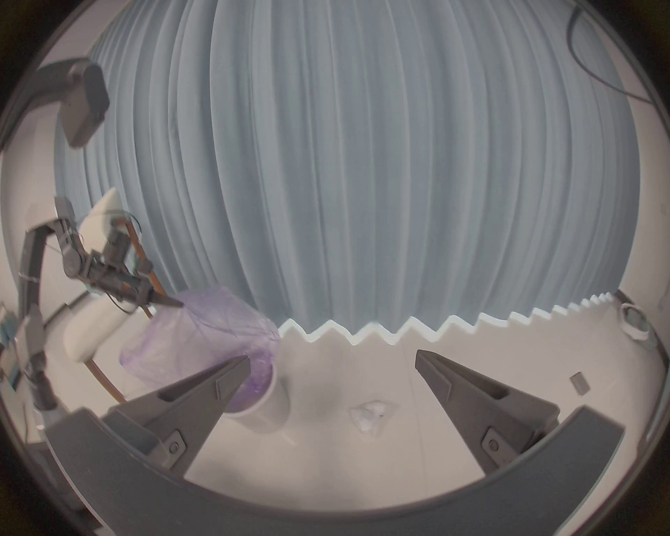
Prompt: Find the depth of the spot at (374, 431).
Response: The camera is 43.3 cm from the spot at (374, 431).

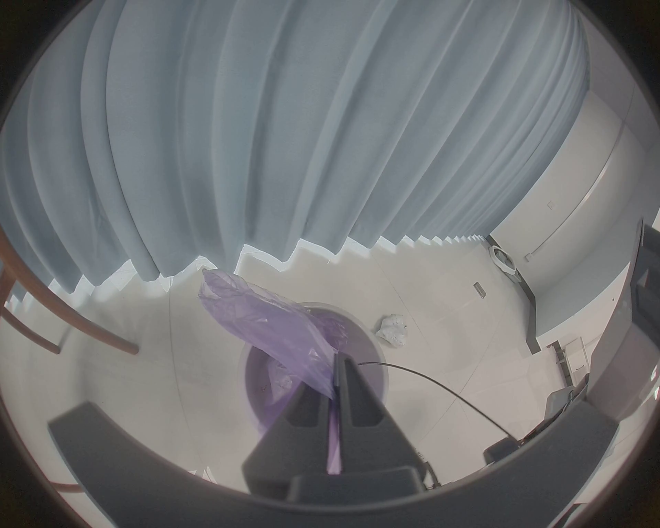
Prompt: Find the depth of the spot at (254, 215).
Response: The camera is 49.1 cm from the spot at (254, 215).

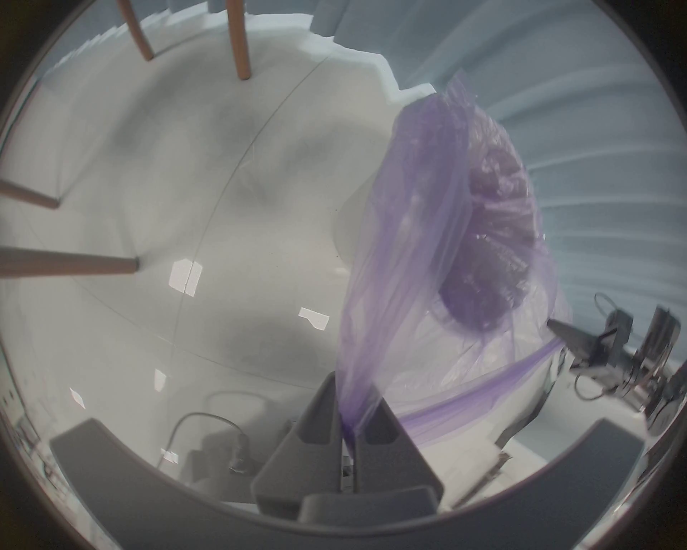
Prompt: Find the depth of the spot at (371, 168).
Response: The camera is 33.9 cm from the spot at (371, 168).

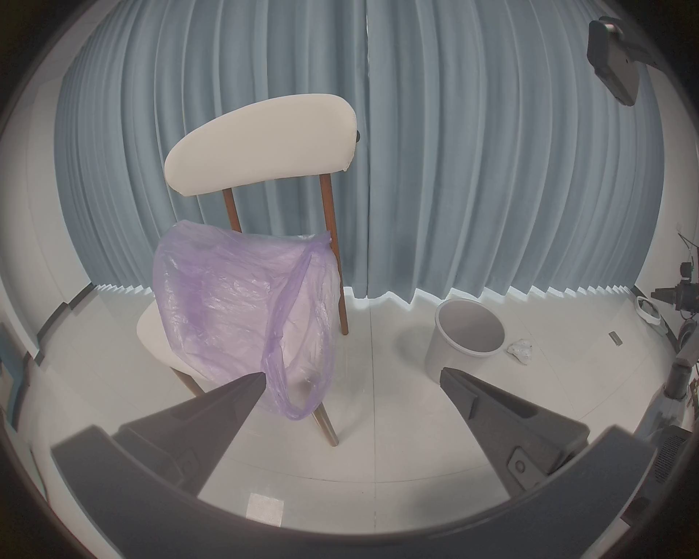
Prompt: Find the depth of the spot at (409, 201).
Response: The camera is 70.4 cm from the spot at (409, 201).

